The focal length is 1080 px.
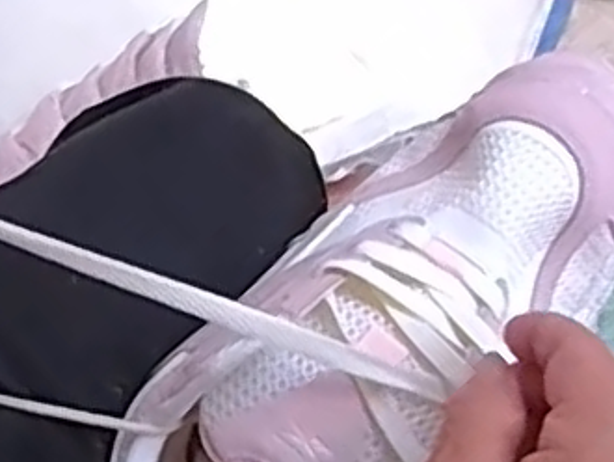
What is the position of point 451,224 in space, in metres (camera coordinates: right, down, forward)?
(0.052, -0.003, 0.399)

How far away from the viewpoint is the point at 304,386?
1.219 feet

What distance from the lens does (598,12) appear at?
95.6 cm

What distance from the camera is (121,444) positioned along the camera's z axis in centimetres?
38.5

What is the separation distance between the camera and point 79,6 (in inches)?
36.55

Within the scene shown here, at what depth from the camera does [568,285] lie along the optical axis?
0.430m

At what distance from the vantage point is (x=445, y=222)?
39.9cm

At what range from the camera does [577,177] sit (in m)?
0.405

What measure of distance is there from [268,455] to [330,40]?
471 millimetres

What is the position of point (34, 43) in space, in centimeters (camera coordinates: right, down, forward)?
(-24.1, -16.5, 92.7)

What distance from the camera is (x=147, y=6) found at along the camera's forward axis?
0.932 meters

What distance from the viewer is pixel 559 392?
314 mm

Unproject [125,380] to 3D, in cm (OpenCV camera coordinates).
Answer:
(-6.6, 5.4, 38.9)
